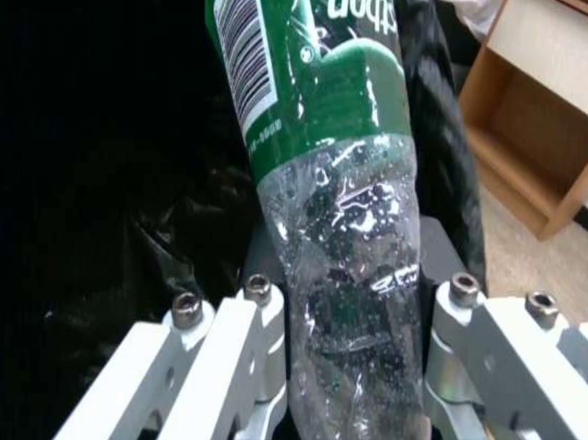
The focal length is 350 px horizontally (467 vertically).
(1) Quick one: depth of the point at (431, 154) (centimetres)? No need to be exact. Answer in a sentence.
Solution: The point at (431, 154) is at a depth of 16 cm.
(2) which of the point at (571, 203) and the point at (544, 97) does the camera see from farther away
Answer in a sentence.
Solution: Of the point at (571, 203) and the point at (544, 97), the one with the larger depth is the point at (544, 97).
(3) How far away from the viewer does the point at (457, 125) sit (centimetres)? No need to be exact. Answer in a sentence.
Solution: The point at (457, 125) is at a depth of 16 cm.
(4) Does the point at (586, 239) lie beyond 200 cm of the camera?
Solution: No
